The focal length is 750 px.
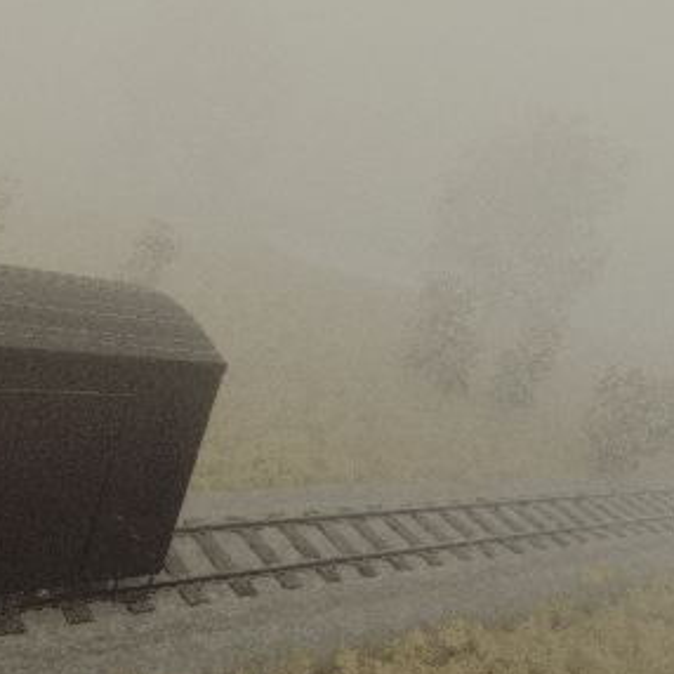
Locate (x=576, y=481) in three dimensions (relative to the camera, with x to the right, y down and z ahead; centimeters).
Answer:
(864, 521, 2666)

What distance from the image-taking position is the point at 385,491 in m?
20.9

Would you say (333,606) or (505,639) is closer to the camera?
(333,606)

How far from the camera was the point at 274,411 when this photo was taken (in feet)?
81.6

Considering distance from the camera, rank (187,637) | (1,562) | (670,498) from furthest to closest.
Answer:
1. (670,498)
2. (187,637)
3. (1,562)

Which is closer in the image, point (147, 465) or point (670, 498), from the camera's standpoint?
point (147, 465)

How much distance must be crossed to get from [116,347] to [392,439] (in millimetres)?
16760

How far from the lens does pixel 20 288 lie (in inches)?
422

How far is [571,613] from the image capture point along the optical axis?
699 inches

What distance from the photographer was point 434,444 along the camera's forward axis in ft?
87.6

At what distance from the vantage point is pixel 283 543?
1636cm

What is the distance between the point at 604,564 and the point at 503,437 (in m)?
9.92

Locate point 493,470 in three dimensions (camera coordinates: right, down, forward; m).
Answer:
(5.24, 4.41, 24.72)

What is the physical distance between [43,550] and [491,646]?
9266mm

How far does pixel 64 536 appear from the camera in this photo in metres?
10.9

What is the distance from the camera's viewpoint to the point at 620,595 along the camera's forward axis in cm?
1986

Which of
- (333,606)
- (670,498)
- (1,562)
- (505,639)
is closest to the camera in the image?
(1,562)

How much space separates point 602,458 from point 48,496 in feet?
75.8

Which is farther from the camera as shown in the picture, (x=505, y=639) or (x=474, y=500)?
(x=474, y=500)

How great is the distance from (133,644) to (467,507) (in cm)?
1098
